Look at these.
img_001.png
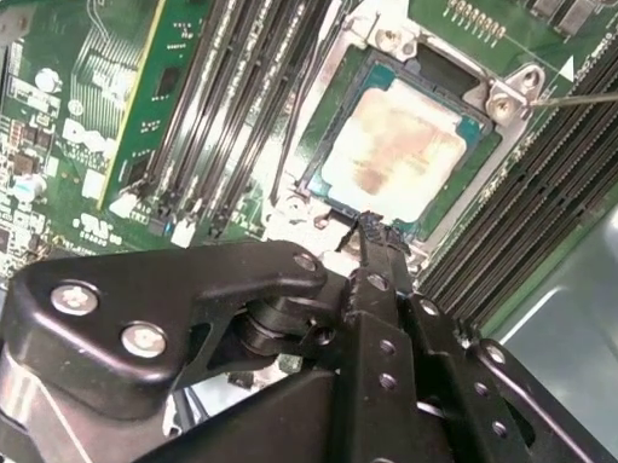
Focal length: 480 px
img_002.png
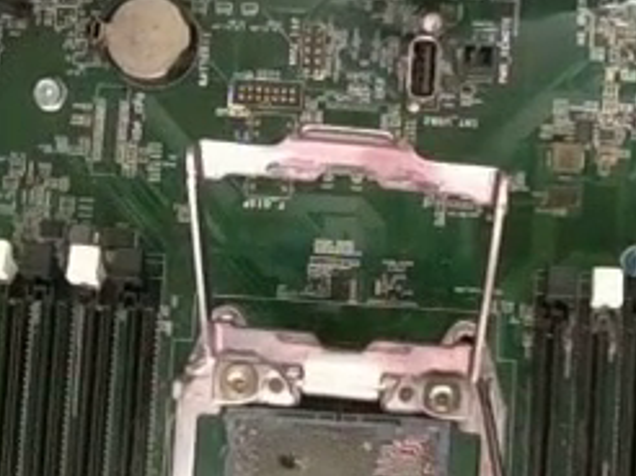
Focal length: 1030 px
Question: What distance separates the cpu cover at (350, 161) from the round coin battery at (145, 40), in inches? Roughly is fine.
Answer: 2

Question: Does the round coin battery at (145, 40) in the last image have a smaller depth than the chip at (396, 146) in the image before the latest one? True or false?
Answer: false

